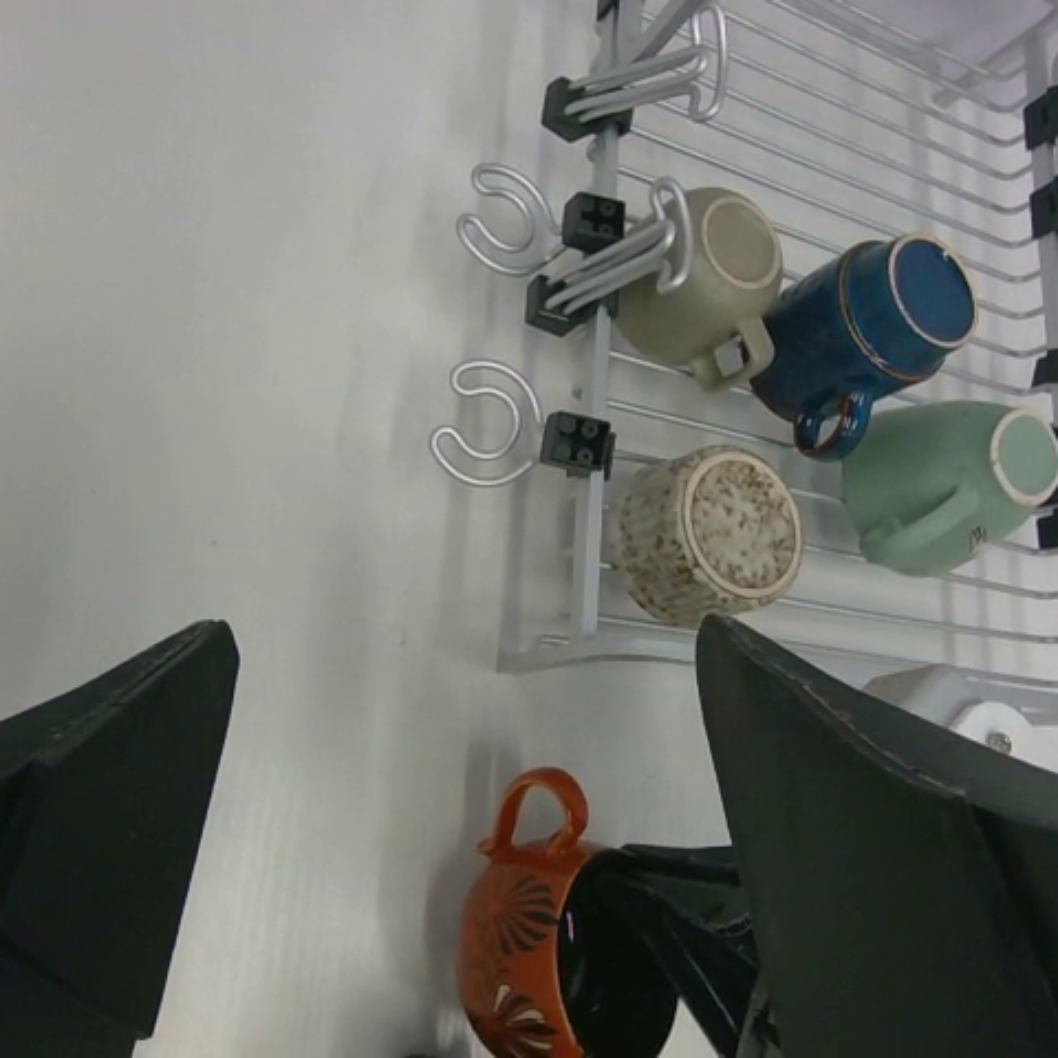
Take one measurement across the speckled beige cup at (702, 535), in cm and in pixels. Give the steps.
Physical size: about 7.8 cm
Endpoints: (612, 566), (796, 505)
Size in the image = sqrt((796 - 612)^2 + (566 - 505)^2) = 194 px
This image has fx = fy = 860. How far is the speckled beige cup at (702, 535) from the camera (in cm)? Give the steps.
Depth = focal length * physical size / size in the image = 860 * 7.8 / 194 = 34.6 cm
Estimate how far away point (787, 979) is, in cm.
10.8
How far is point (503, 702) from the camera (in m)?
0.373
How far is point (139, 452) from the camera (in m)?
0.335
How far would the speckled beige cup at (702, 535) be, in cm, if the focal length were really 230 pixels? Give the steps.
Depth = focal length * physical size / size in the image = 230 * 7.8 / 194 = 9.2 cm
